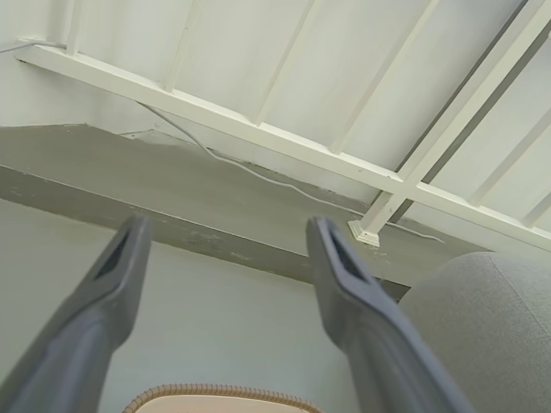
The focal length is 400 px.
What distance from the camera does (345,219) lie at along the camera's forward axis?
106.7 centimetres

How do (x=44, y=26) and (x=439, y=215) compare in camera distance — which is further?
(x=439, y=215)

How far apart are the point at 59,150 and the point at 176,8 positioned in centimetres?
39.7

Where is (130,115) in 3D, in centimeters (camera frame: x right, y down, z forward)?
(-35.1, -22.3, 91.4)

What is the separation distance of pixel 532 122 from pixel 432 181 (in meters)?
0.272

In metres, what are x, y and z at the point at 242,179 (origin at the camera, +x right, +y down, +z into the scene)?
(-0.085, -0.070, 0.986)

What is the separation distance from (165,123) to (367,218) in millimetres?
561

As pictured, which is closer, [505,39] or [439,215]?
[505,39]

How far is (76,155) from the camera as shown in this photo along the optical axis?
74.8 centimetres

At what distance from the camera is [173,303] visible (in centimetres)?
67.6

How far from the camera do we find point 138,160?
837mm

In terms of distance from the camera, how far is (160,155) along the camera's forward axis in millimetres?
895

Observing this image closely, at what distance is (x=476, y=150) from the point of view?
114.3 cm

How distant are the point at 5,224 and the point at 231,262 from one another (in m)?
0.439

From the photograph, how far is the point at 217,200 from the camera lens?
86.0 cm

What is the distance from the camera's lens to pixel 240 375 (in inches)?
25.00

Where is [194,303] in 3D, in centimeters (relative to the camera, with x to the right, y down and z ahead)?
(-14.7, 17.5, 70.2)

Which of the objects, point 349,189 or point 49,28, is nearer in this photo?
point 49,28

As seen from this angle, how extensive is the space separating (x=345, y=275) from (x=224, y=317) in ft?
2.172

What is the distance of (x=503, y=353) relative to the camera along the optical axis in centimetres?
55.7

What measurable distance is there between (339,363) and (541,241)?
27.17 inches
